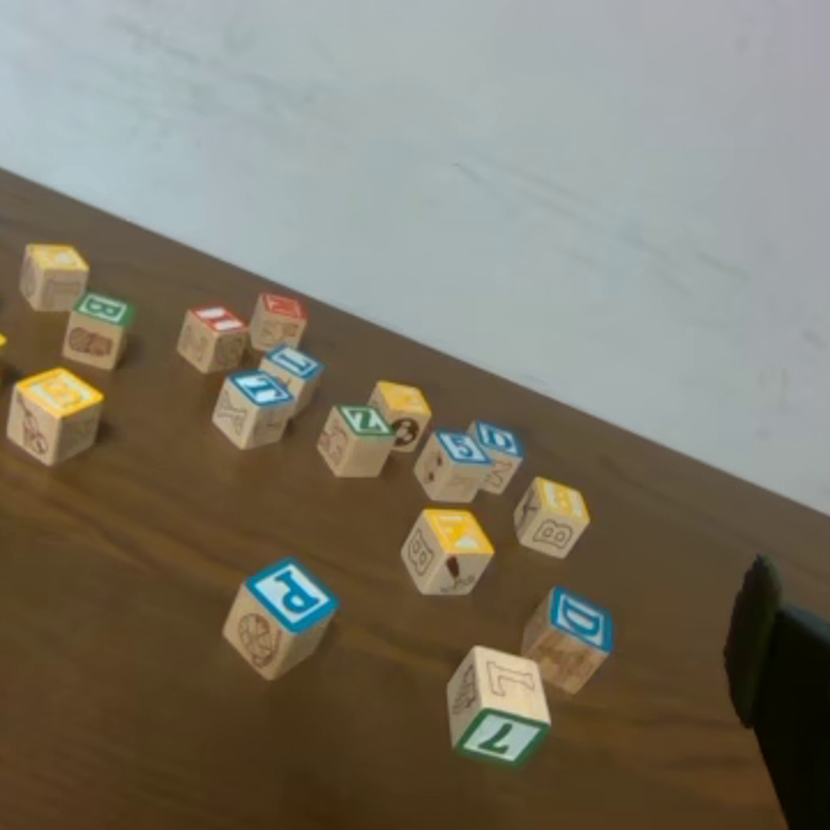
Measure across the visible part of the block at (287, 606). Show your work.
Actual size ≈ 4.2 cm
Edges: (241, 653), (316, 578)
Apparent size = √((316 − 241)² + (653 − 578)²) = 106 px
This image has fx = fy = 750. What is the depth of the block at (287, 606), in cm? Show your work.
Distance from the camera = focal length × actual size / apparent size = 750 × 4.2 / 106 = 29.7 cm
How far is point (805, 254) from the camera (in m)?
0.54
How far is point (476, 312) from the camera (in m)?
0.61
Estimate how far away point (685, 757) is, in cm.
34.2
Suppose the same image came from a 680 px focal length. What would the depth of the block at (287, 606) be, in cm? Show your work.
Distance from the camera = focal length × actual size / apparent size = 680 × 4.2 / 106 = 26.9 cm
